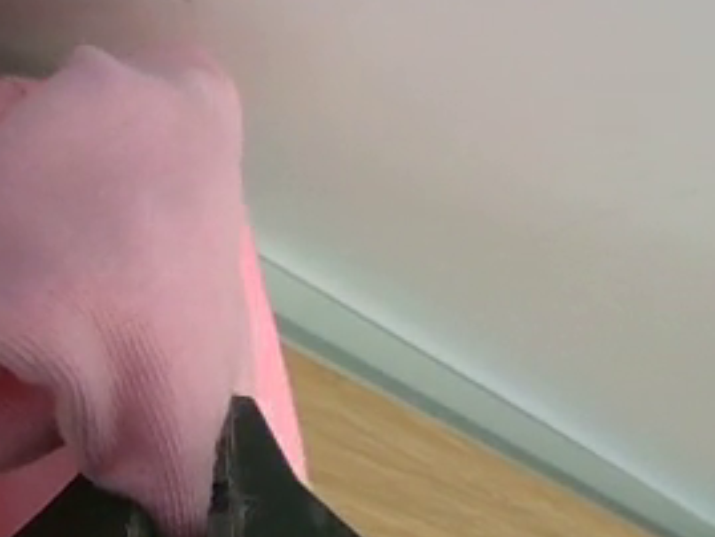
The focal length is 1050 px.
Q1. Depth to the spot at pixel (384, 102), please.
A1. 13.6 inches.

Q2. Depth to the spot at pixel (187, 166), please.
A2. 5.5 inches.

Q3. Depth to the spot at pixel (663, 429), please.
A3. 24.7 inches.

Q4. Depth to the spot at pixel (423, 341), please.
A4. 22.0 inches.

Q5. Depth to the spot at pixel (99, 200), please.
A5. 5.0 inches.

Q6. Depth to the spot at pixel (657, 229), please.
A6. 15.2 inches.

